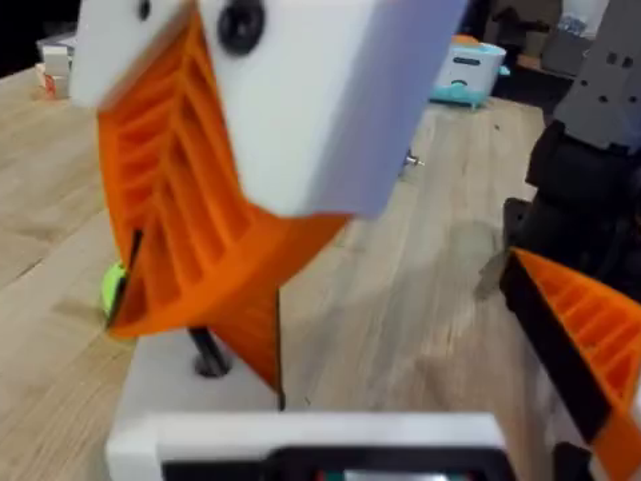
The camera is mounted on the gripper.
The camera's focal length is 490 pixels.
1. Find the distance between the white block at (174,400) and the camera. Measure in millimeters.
~114 mm.
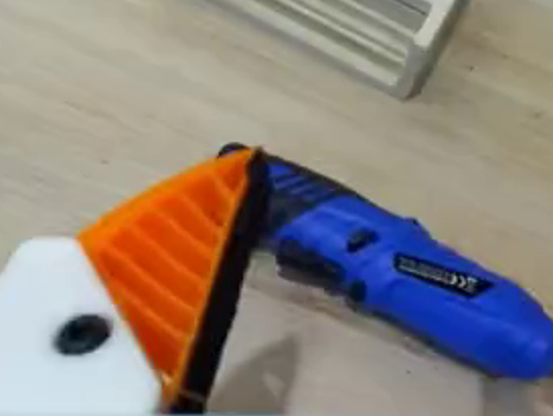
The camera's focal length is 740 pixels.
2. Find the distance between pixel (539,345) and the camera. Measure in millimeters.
~350 mm.
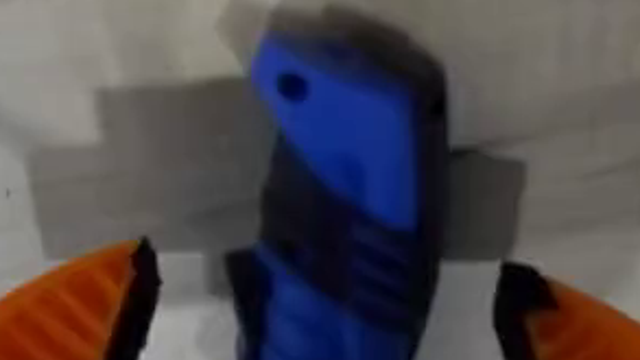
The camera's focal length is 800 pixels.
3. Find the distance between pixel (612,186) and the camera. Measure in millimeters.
~225 mm.
